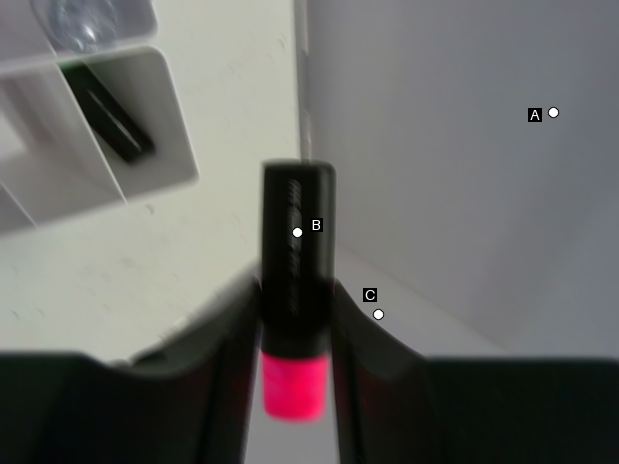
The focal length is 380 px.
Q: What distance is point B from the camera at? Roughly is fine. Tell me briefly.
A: Somewhere near 5 in.
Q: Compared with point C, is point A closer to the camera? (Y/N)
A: Y
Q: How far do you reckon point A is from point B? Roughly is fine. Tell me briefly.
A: Best guess: 13 in.
